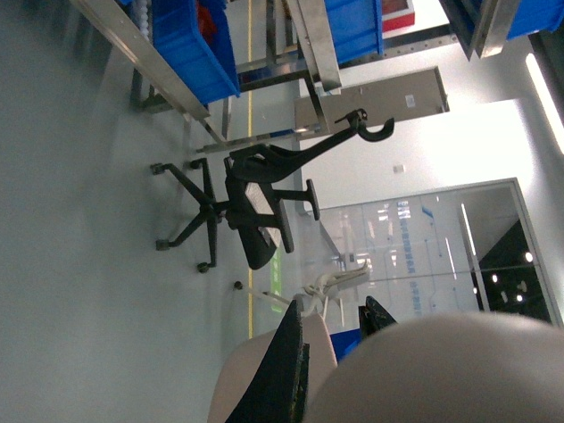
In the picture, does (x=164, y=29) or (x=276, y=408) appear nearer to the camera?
(x=276, y=408)

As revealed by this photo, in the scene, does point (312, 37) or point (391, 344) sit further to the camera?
point (312, 37)

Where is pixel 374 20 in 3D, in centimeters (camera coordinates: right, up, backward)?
(29.1, 60.0, -112.9)

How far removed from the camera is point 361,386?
66mm

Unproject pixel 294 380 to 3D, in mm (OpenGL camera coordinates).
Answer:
(3, -37, -77)

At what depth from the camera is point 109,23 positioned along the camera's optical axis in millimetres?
1038

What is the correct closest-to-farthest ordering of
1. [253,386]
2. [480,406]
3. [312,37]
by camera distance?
[480,406] → [253,386] → [312,37]

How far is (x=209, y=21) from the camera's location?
153.6cm

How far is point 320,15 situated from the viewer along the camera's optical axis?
1.04 m

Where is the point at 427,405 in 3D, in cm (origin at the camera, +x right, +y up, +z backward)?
(2.5, -3.3, -5.9)

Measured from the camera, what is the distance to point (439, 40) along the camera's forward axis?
128.4cm

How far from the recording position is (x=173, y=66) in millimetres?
1318

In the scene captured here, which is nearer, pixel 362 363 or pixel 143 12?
pixel 362 363

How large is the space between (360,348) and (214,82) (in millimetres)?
1471

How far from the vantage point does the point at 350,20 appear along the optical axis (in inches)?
44.43

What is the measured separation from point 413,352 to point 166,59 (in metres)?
1.40

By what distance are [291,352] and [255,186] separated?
5.720 ft

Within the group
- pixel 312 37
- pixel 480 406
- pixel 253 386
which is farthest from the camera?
pixel 312 37

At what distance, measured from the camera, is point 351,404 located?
0.211 feet

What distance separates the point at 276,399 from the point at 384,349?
0.95 inches

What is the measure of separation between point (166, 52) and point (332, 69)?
0.58m

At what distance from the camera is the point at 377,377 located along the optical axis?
2.59 inches
